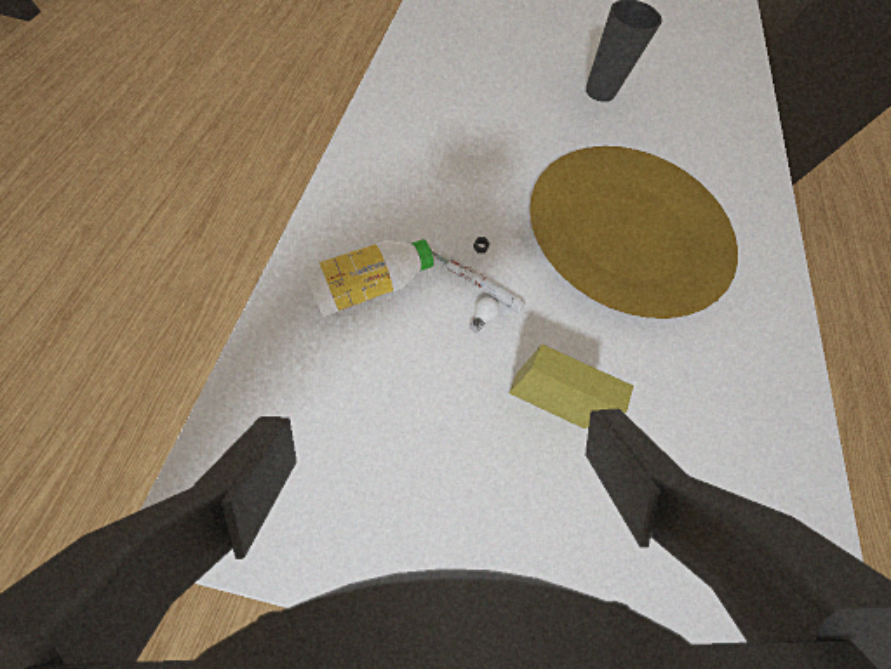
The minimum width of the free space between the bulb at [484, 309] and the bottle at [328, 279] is 0.059 m.
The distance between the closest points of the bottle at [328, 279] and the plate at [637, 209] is 0.124 m.
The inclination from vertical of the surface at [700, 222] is 77°.
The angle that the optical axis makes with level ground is 66°.
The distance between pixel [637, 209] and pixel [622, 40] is 0.214 m.
